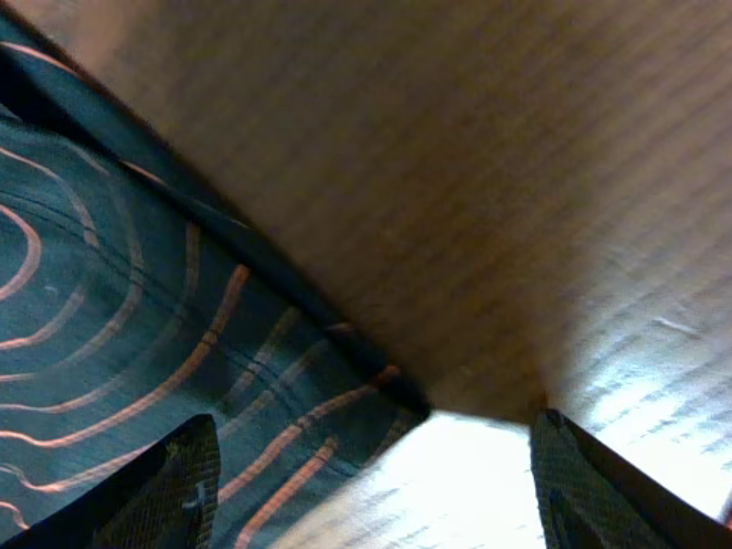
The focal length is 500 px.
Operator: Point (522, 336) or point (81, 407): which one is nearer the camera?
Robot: It looks like point (522, 336) is nearer.
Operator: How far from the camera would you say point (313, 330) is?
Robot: Its depth is about 9.7 centimeters.
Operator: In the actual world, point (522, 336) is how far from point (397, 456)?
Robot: 3.6 centimeters or so.
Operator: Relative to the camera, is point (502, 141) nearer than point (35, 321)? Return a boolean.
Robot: True
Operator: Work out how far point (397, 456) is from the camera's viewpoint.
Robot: Its depth is about 10.2 centimeters.
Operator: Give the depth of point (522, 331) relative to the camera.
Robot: 8.9 centimeters, roughly.
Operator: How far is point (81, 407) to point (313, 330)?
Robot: 6.1 centimeters or so.
